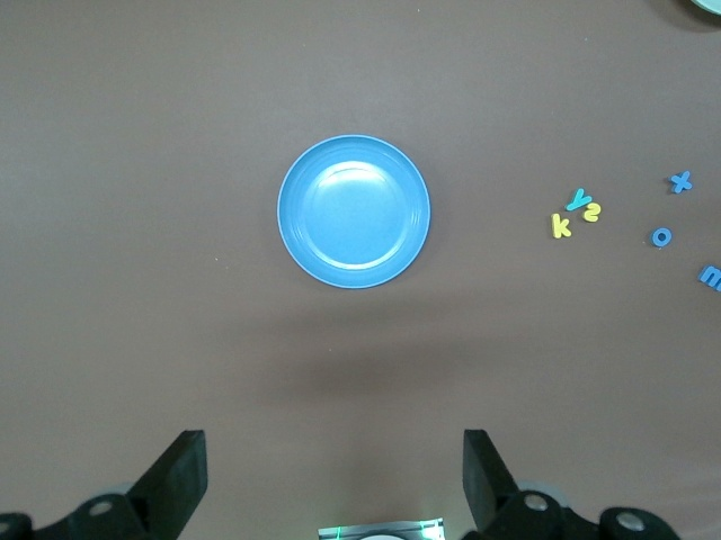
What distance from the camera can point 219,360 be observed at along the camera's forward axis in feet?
2.036

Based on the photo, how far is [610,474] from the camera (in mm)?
648

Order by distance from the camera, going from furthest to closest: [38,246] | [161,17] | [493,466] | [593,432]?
[593,432], [38,246], [161,17], [493,466]

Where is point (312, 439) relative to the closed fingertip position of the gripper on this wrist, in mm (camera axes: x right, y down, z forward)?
(-65, 180, 477)

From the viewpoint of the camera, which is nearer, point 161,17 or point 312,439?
point 161,17

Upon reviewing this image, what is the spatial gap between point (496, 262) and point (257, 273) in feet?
1.072

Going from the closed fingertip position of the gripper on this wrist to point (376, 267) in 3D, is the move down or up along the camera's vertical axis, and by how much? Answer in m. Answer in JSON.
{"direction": "up", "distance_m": 0.073}

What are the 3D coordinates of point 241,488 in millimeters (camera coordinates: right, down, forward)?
(-185, 324, 656)

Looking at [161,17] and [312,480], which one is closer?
[161,17]

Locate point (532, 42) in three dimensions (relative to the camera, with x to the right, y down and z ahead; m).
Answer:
(0.212, -0.294, 0.546)

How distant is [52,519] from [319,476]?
1.372 ft

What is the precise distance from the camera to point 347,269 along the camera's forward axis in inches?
23.05

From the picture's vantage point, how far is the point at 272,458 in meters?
0.646

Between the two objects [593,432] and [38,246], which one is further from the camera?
[593,432]

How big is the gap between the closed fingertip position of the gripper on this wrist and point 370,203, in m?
0.438

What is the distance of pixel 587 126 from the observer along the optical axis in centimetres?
56.3

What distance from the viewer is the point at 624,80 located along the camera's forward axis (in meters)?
0.553

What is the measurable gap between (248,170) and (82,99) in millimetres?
230

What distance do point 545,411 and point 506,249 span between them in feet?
0.811

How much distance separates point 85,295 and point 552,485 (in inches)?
28.92

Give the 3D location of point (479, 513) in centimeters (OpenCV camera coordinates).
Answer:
(3.5, 7.2, 13.0)

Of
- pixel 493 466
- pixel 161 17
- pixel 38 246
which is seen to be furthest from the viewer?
pixel 38 246

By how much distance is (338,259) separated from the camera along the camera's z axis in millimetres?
586

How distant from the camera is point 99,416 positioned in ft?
2.088

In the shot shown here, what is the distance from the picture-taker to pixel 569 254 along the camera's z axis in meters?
0.592

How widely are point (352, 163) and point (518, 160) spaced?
0.718 feet

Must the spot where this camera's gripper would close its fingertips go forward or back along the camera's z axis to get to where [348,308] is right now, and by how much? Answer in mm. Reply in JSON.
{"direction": "forward", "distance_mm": 442}
